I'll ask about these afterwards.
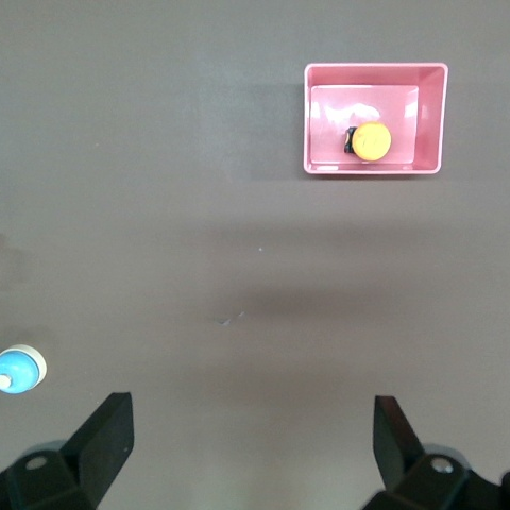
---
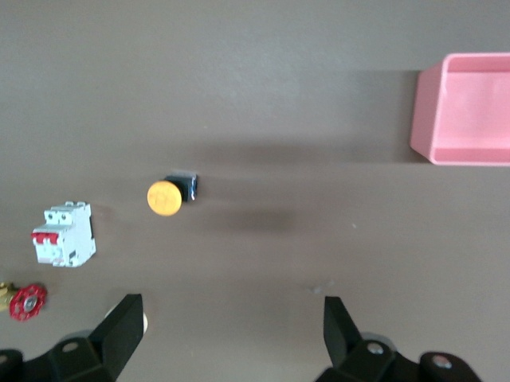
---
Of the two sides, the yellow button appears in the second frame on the left.
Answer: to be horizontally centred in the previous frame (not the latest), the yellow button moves left.
